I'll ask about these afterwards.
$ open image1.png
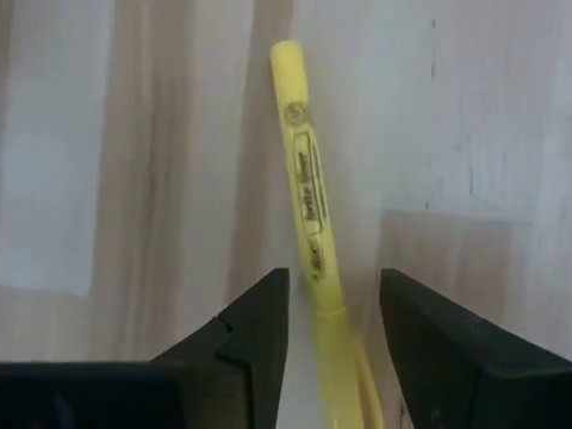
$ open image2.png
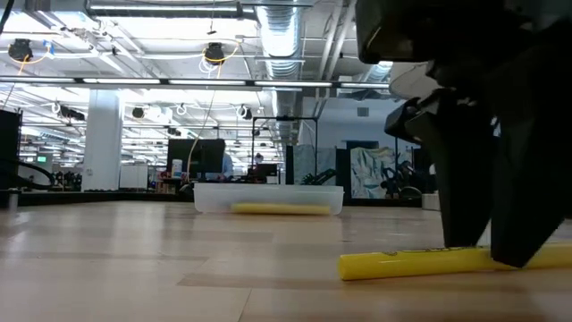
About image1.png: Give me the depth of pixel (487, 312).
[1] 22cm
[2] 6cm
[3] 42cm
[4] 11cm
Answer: [4]
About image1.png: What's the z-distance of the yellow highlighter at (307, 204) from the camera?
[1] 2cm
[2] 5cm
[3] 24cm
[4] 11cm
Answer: [4]
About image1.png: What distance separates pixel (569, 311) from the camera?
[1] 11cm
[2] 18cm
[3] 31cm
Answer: [1]
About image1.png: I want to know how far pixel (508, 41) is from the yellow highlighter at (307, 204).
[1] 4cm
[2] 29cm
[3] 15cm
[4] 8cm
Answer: [4]
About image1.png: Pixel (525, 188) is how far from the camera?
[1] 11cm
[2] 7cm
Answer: [1]
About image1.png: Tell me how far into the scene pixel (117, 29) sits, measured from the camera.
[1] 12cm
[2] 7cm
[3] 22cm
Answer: [1]
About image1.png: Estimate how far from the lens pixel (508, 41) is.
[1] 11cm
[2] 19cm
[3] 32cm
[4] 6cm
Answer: [1]
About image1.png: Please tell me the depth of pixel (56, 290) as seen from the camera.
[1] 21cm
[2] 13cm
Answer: [2]
